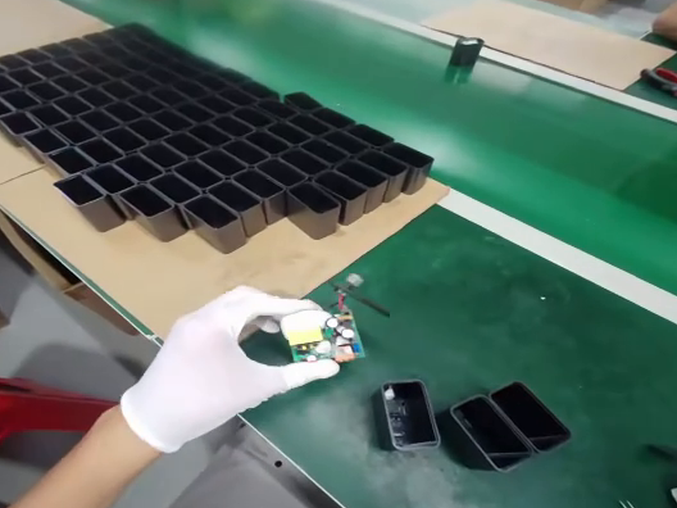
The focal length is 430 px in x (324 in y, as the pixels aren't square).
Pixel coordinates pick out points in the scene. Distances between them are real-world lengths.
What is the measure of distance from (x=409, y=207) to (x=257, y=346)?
0.261 m

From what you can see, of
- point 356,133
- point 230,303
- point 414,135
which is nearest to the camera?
point 230,303

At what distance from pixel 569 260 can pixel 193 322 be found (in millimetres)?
384

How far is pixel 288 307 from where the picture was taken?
0.992 ft

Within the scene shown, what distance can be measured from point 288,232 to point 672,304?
1.275 ft

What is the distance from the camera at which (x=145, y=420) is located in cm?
25.2

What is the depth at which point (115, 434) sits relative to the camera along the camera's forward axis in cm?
26.3

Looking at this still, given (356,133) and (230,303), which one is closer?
(230,303)

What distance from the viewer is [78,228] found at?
44.4 cm

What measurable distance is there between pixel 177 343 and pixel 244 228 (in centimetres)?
19.6

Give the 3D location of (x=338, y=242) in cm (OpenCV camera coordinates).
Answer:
(0.0, -1.7, 44.8)

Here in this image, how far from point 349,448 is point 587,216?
1.530 ft

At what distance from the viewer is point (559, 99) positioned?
683mm

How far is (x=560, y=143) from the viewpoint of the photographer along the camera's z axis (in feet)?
2.053

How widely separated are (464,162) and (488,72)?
265 mm

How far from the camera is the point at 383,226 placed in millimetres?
467

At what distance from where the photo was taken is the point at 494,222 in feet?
1.585

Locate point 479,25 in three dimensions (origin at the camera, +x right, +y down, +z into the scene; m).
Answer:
(0.269, -0.583, 0.838)

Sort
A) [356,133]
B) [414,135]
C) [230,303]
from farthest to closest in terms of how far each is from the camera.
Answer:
[414,135] → [356,133] → [230,303]

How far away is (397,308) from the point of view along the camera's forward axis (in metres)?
0.402

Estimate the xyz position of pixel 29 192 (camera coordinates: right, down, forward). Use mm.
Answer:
(-354, -94, 478)

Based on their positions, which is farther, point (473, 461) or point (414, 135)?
point (414, 135)

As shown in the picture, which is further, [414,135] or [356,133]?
[414,135]
